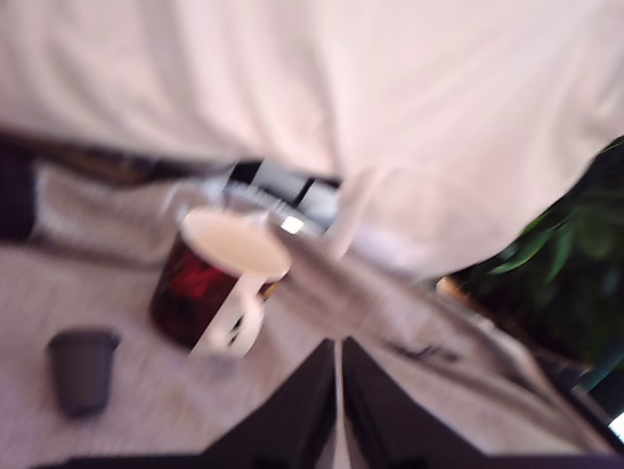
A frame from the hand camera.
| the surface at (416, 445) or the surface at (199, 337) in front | The surface at (416, 445) |
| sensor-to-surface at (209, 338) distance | 335 millimeters |
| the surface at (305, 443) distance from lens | 86 millimeters |
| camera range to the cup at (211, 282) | 324 millimeters |
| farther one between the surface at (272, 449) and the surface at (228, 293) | The surface at (228, 293) |
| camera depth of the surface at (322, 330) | 458 millimeters |
